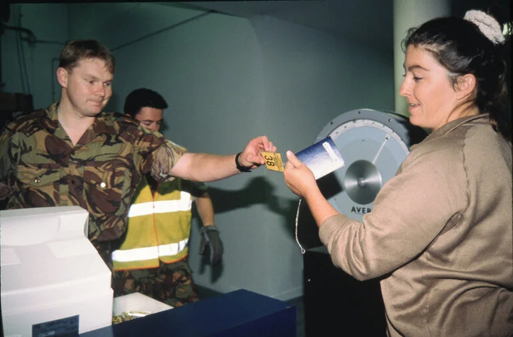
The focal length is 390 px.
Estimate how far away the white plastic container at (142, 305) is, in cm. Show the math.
Edges: (112, 310), (172, 307)
True size: about 19.7 cm
Apparent size = sqrt((172 - 112)^2 + (310 - 307)^2) = 60 px
Depth = focal length * true size / apparent size = 390 * 19.7 / 60 = 128.1 cm
